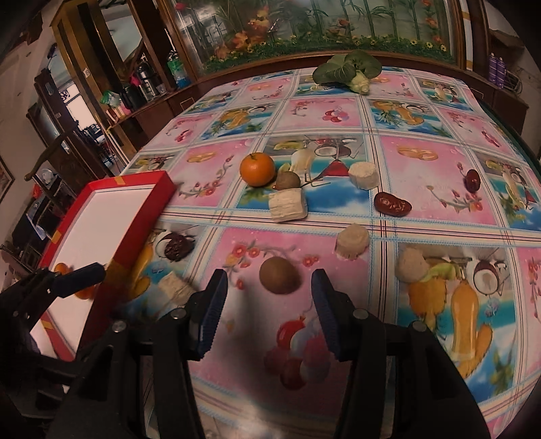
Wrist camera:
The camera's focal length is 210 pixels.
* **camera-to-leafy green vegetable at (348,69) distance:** 29cm
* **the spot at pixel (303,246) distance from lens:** 15cm
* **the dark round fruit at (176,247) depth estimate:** 17cm
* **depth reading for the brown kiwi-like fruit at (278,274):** 13cm
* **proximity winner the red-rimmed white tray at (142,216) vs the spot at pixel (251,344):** the spot at pixel (251,344)
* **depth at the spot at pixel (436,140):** 19cm
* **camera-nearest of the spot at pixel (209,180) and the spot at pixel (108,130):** the spot at pixel (209,180)
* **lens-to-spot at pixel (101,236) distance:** 22cm
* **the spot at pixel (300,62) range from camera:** 92cm
